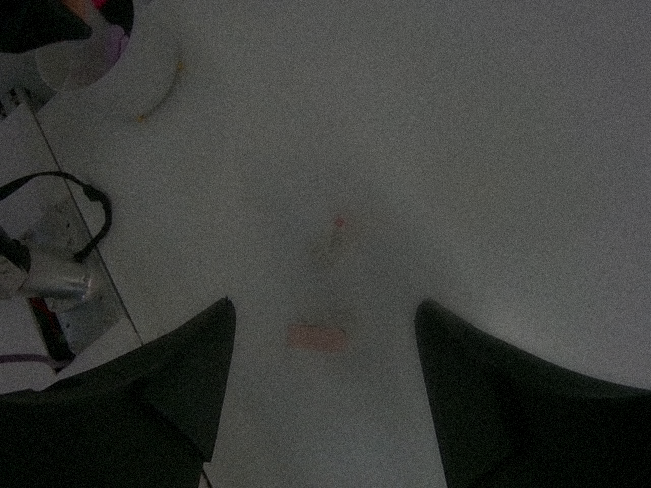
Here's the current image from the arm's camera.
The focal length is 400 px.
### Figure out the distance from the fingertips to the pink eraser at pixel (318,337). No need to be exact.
24 cm

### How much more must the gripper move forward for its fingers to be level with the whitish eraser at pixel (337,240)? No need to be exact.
20 cm

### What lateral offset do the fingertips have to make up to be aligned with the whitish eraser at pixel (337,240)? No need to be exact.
Right by 1 cm

